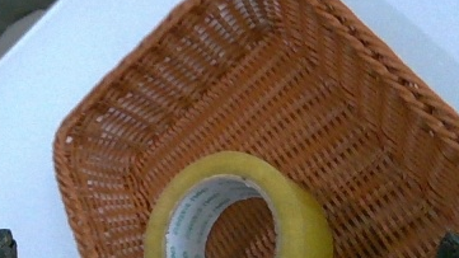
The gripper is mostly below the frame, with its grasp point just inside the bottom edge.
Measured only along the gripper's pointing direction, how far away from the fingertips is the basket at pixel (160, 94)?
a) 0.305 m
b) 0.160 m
a)
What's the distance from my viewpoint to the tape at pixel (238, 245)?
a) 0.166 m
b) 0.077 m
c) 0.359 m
c)
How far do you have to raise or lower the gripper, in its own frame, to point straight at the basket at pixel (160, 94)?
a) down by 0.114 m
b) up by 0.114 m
a)
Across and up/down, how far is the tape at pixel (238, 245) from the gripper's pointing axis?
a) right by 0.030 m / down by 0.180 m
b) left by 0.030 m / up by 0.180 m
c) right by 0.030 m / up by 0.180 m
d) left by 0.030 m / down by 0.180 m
a)
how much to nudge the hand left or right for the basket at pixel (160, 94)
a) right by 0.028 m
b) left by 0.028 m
b)
